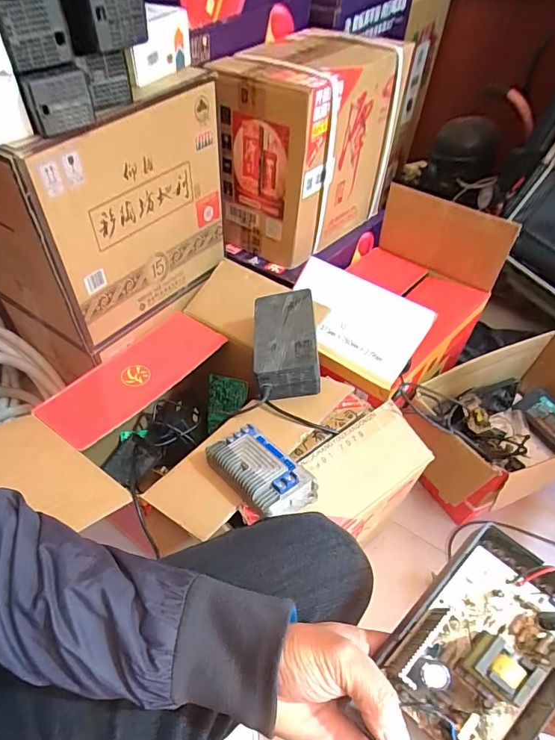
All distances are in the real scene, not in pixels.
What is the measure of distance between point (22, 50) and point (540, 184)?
3.415ft

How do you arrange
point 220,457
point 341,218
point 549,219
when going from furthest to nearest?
point 549,219 > point 341,218 > point 220,457

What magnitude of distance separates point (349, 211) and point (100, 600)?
952mm

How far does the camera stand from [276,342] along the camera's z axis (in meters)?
0.741

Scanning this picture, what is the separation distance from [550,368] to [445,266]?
33.5 centimetres

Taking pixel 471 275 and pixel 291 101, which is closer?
pixel 291 101

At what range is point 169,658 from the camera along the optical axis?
233 mm

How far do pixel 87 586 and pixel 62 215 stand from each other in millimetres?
572

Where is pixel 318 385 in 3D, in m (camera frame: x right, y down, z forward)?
(0.059, 0.041, 0.727)

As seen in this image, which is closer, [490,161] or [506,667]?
[506,667]

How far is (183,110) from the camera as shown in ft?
2.477

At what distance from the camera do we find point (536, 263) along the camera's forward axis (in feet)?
3.649

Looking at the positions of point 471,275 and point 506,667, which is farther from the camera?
point 471,275

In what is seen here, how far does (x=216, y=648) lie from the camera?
24.3 cm

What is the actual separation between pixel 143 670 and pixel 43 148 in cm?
63.6

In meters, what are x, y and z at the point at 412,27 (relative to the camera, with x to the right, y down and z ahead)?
(0.304, -0.781, 1.352)

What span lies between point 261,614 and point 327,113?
0.800 metres

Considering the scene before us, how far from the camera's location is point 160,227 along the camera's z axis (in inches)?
32.58

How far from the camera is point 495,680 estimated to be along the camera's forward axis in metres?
0.234

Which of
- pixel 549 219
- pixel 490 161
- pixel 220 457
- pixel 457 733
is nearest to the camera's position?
pixel 457 733

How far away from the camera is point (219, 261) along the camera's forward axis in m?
0.971

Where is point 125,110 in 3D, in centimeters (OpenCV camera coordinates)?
(-22.4, -34.1, 69.7)

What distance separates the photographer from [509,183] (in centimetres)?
132.4
